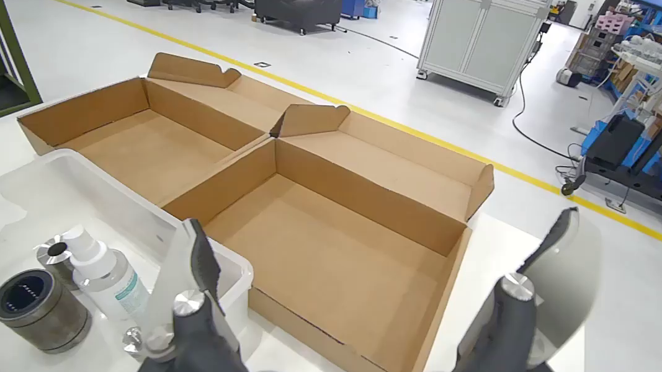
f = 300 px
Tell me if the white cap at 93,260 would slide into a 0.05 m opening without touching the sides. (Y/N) Y
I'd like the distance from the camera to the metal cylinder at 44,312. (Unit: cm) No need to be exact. around 24 cm
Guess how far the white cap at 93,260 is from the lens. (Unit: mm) around 225 mm
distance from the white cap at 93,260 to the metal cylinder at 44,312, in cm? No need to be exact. around 8 cm
